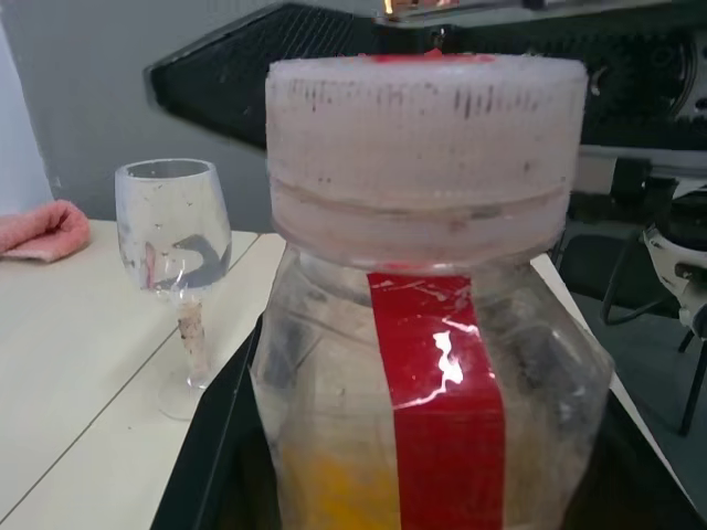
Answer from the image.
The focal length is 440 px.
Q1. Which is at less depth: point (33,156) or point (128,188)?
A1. point (128,188)

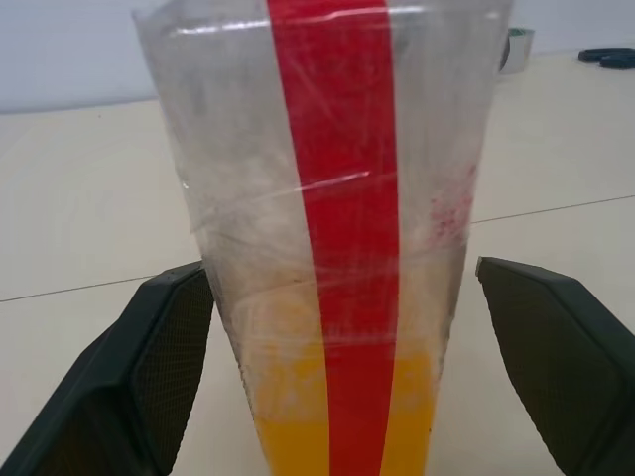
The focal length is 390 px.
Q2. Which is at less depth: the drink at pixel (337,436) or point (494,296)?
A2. the drink at pixel (337,436)

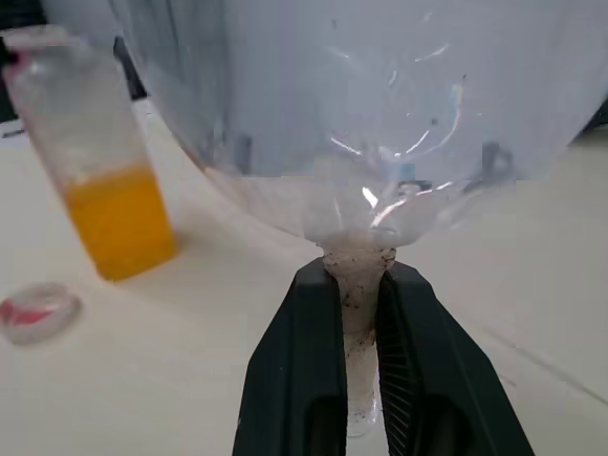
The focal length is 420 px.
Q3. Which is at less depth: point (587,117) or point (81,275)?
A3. point (587,117)

